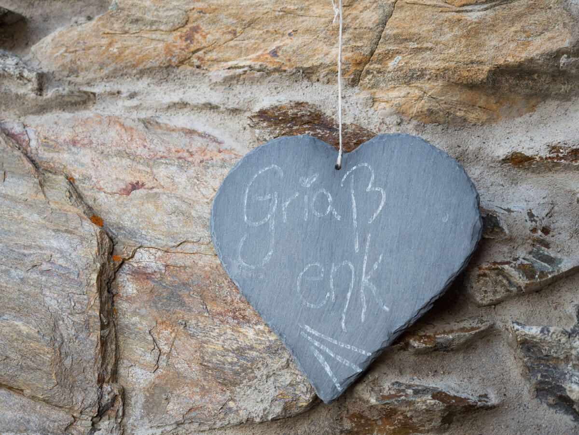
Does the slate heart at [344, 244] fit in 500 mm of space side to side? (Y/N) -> Y
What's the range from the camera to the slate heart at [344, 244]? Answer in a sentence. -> It's about 702 mm away.
